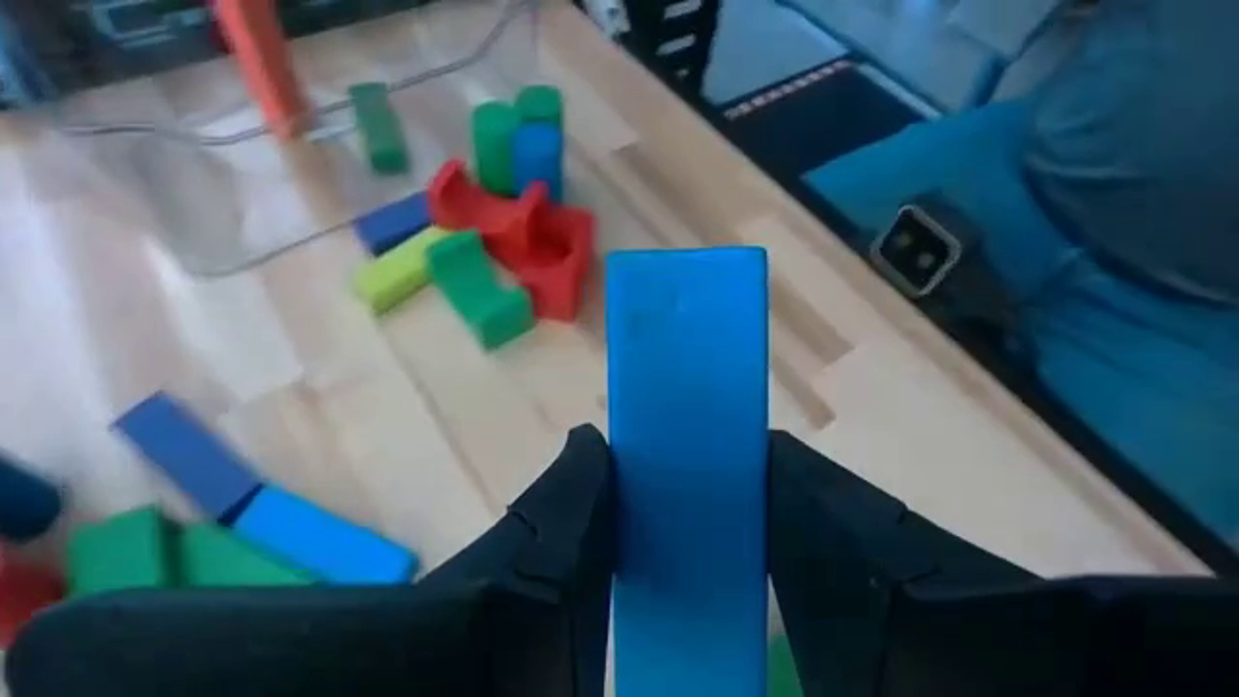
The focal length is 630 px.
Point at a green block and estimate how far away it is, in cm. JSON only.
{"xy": [492, 306], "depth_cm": 32.5}
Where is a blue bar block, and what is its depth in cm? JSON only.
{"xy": [302, 533], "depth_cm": 26.5}
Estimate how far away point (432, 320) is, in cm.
34.8
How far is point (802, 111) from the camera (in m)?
1.810
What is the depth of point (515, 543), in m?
0.067
